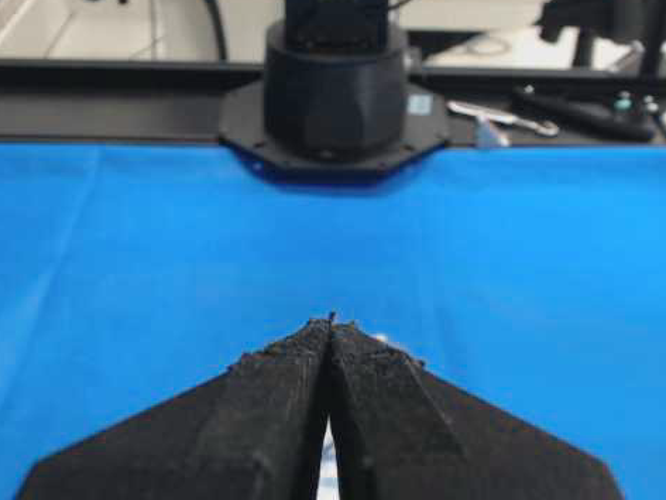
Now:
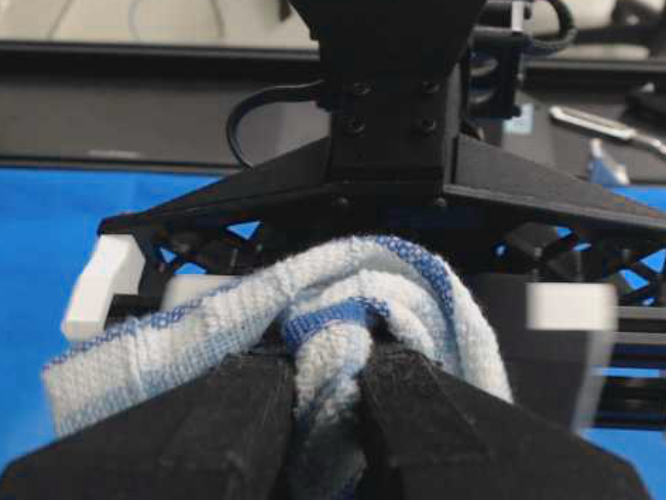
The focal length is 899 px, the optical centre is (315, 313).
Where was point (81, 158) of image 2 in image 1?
[52, 138]
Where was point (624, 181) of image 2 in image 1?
[505, 144]
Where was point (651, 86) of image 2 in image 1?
[530, 88]
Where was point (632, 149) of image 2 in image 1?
[515, 130]
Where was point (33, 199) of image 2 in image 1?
[12, 166]
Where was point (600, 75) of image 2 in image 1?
[489, 79]
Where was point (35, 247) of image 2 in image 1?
[16, 198]
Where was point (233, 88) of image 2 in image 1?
[182, 92]
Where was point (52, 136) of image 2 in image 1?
[27, 125]
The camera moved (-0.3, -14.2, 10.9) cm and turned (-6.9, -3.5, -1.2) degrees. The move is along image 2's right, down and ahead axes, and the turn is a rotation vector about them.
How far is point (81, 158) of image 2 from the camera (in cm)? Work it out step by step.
In image 1: (52, 138)
Lens distortion: small
Without the rotation = (52, 138) rotated by (6.9, 3.5, 1.2) degrees = (108, 21)
Disparity in y = 21 - 158 = -137 px
Pixels from centre = 21 - 313 = -292 px
Depth = (focal length * move down - pixels from centre * move ahead) / disparity = (899 * (-14.2) - (-292) * 10.9) / (-137) = (-12765.8 - (-3182.8)) / (-137) = -9583 / (-137) = 69.9 cm
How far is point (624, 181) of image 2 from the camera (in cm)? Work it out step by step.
In image 1: (505, 144)
Lens distortion: small
Without the rotation = (505, 144) rotated by (6.9, 3.5, 1.2) degrees = (575, 30)
Disparity in y = 30 - 181 = -151 px
Pixels from centre = 30 - 313 = -283 px
Depth = (focal length * move down - pixels from centre * move ahead) / disparity = (899 * (-14.2) - (-283) * 10.9) / (-151) = (-12765.8 - (-3084.7)) / (-151) = -9681.1 / (-151) = 64.1 cm
